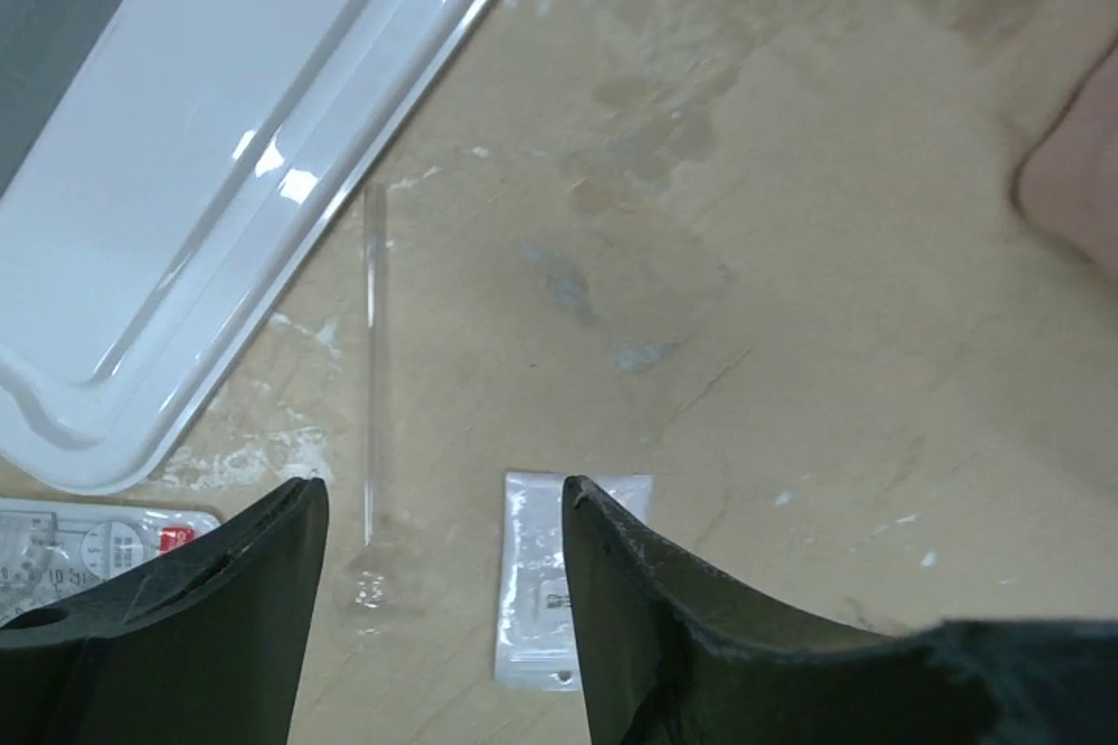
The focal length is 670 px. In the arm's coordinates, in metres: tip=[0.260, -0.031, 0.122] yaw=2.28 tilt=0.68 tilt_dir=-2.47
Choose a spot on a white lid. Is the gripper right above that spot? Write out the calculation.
White lid: at (58, 314)
Where the gripper would land: (446, 399)
Error right in the picture ≈ -0.138 m
Error up in the picture ≈ 0.033 m
Picture right, in the arm's axes = (cos(yaw), sin(yaw)) = (cos(2.28), sin(2.28)) = (-0.651, 0.759)
Picture up, in the arm's axes = (-sin(yaw), cos(yaw)) = (-0.759, -0.651)
Move = error right * picture right + error up * picture up = -0.138 * (-0.651, 0.759) + 0.033 * (-0.759, -0.651) = (0.065, -0.126) m
Target = tip + move = (0.260, -0.031) + (0.065, -0.126) = (0.325, -0.157) m
Distance to move = sqrt(0.065^2 + (-0.126)^2) = 0.142 m
Lined up (within 0.02 m)? 0.142 >= 0.02, so no
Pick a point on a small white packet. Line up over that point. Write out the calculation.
Small white packet: at (533, 637)
Where the gripper would land: (446, 399)
Error right in the picture ≈ 0.037 m
Error up in the picture ≈ -0.101 m
Picture right, in the arm's axes = (cos(yaw), sin(yaw)) = (cos(2.28), sin(2.28)) = (-0.651, 0.759)
Picture up, in the arm's axes = (-sin(yaw), cos(yaw)) = (-0.759, -0.651)
Move = error right * picture right + error up * picture up = 0.037 * (-0.651, 0.759) + (-0.101) * (-0.759, -0.651) = (0.053, 0.094) m
Target = tip + move = (0.260, -0.031) + (0.053, 0.094) = (0.313, 0.063) m
Distance to move = sqrt(0.053^2 + 0.094^2) = 0.108 m
Lined up to begin with (within 0.02 m)? 0.108 >= 0.02, so no
